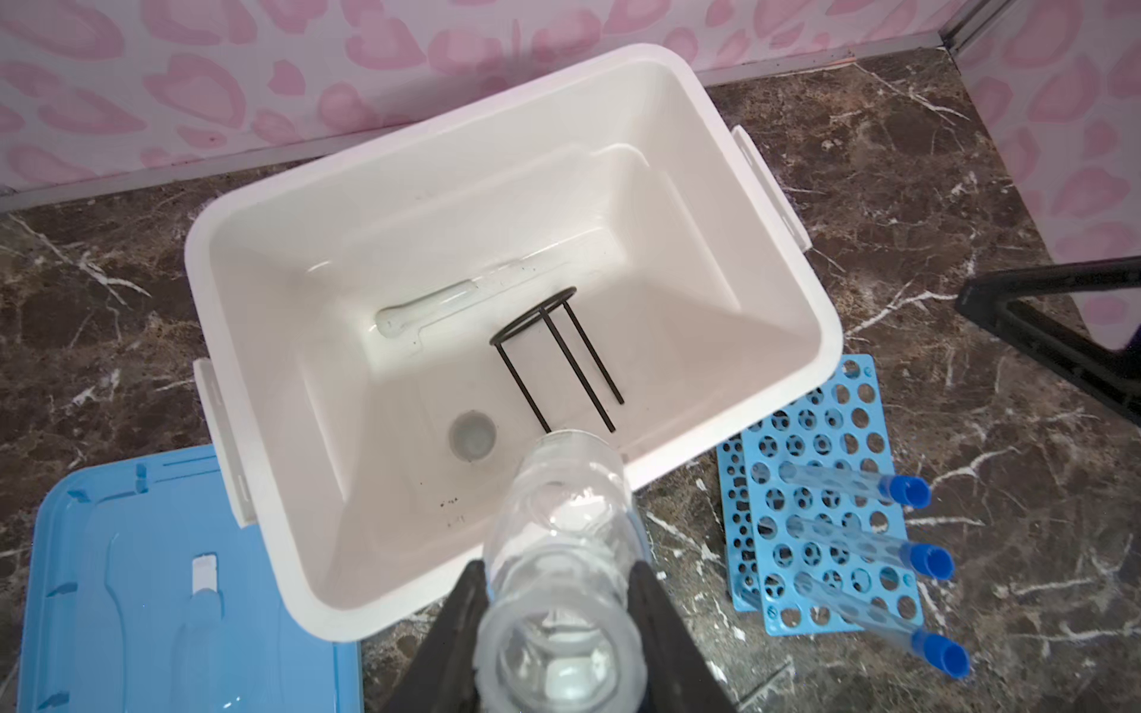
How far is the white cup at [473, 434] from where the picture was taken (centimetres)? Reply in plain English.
From the viewpoint of this photo, the white cup at [473, 434] is 33.1 cm away.
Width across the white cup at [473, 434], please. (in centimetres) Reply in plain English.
The span of the white cup at [473, 434] from edge to edge is 3.9 cm.
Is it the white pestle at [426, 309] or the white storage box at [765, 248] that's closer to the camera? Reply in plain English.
In this photo, of the white pestle at [426, 309] and the white storage box at [765, 248], the one closer to the camera is the white storage box.
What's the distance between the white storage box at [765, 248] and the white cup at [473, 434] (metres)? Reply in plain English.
The distance of the white storage box at [765, 248] from the white cup at [473, 434] is about 0.249 m.
